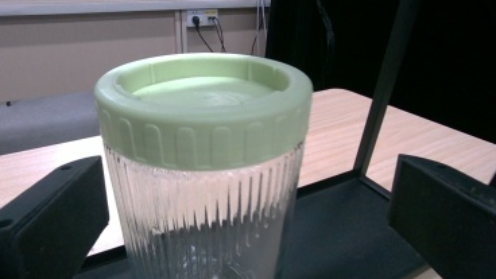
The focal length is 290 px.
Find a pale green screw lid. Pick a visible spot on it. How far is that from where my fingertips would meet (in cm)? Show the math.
Where the fingertips would meet: at (248, 162), depth ≈ 11.4 cm
Pale green screw lid: at (202, 111), depth ≈ 8.1 cm
Ahead = object depth - fingertip depth = 8.1 - 11.4 = -3.3 cm
Right of the fingertips ≈ -1.5 cm
Down from the fingertips ≈ -1.6 cm
Total distance = sqrt(ahead^2 + right^2 + down^2) = sqrt((-3.3)^2 + (-1.5)^2 + (-1.6)^2) = 4.0 cm
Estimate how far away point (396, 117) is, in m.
0.454
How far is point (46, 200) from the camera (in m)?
0.060
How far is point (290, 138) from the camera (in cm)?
9.1
